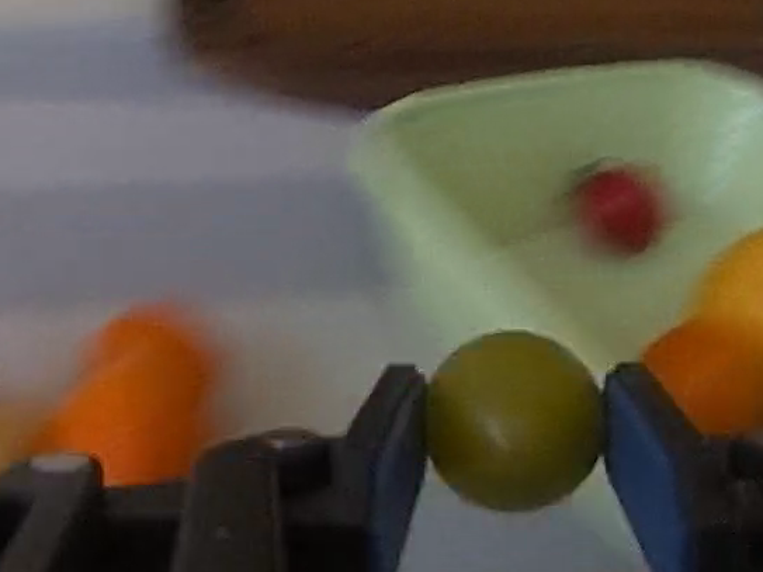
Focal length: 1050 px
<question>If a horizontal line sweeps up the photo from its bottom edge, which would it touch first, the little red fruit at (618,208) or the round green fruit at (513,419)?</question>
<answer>the round green fruit</answer>
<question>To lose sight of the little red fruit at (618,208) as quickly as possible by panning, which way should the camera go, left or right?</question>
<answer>left</answer>
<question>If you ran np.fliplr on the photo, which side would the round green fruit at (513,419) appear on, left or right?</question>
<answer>left</answer>
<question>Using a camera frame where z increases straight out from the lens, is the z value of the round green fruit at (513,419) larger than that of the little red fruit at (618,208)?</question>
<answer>no</answer>
